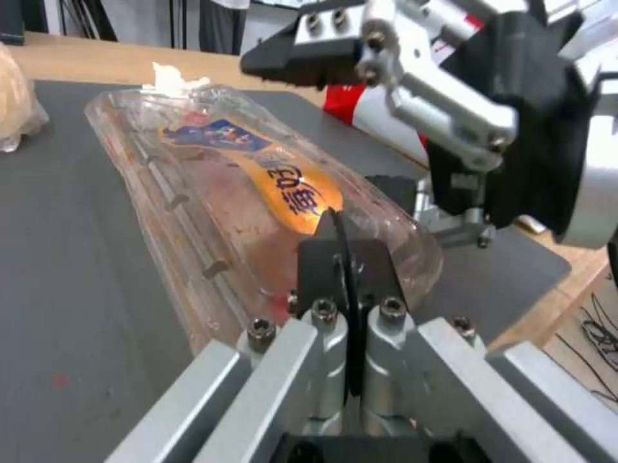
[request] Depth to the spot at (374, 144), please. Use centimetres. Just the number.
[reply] 34.8
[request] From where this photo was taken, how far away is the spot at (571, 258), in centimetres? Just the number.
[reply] 21.3
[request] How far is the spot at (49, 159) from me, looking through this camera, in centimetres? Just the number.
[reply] 20.1
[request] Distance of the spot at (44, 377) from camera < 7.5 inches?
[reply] Yes.
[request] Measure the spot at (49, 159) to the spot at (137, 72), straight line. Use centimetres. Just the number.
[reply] 25.3
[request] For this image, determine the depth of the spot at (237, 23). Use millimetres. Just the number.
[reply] 1979
